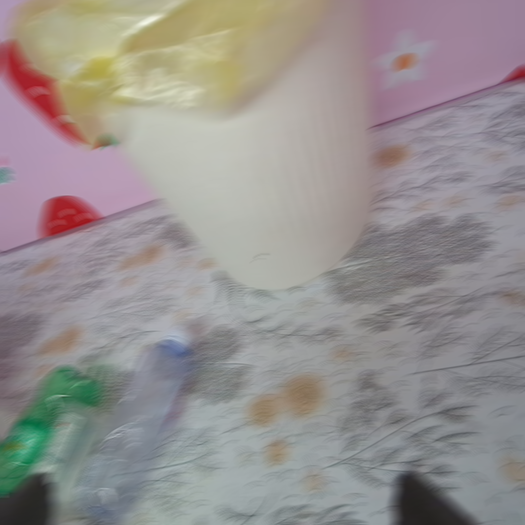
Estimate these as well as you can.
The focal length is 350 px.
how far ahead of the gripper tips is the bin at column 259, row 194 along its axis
approx. 233 mm
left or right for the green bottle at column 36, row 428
left
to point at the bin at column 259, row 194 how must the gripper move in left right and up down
33 mm right and 25 mm up
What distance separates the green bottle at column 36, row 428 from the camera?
approx. 385 mm
